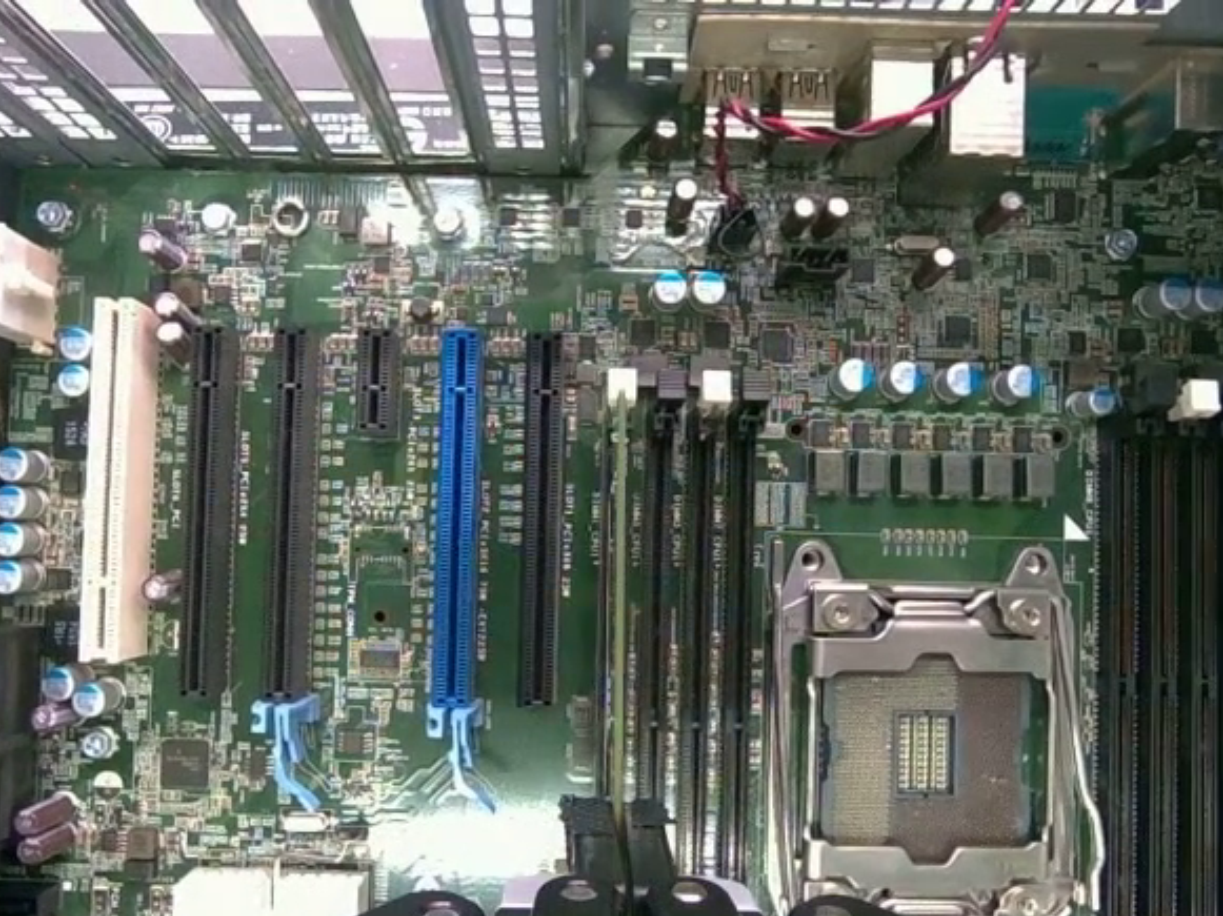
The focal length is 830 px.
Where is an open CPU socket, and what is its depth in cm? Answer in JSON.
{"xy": [929, 740], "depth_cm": 20.5}
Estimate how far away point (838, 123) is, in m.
0.201
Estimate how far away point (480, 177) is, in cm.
21.3
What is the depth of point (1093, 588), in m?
0.209
